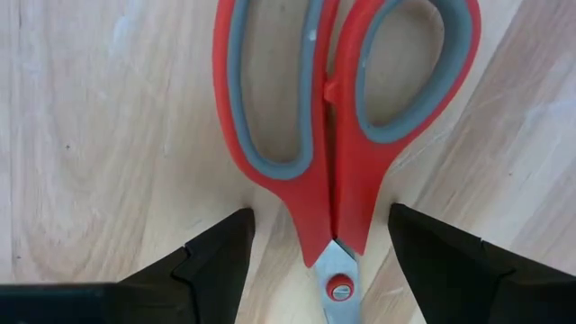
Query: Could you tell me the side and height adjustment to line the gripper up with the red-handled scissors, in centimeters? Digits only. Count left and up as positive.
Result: -0.2, +1.6
